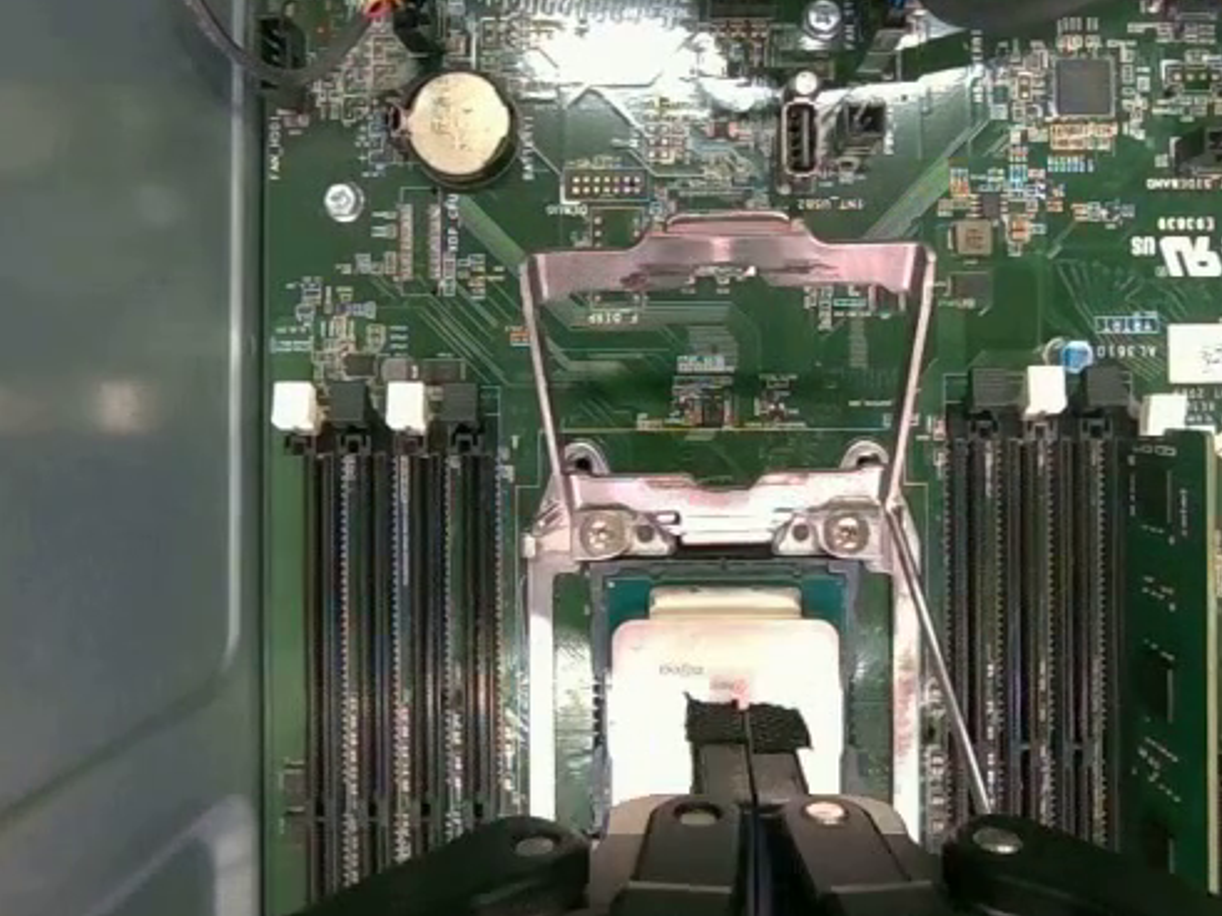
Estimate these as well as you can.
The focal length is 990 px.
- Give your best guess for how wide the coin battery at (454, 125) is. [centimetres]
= 2.1
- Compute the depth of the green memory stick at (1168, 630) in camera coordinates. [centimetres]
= 17.2
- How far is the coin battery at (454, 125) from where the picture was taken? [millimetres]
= 189
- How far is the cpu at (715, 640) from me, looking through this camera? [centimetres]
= 18.3
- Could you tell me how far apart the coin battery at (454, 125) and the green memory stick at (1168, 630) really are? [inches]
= 6.3
